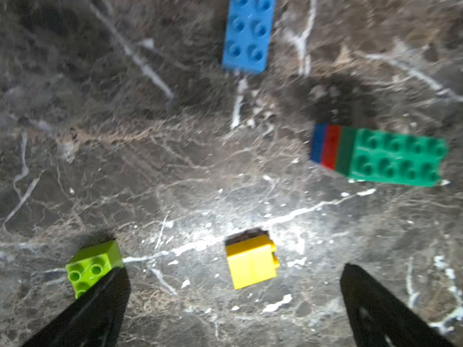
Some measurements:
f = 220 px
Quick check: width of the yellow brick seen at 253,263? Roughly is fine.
It's about 4 centimeters across.

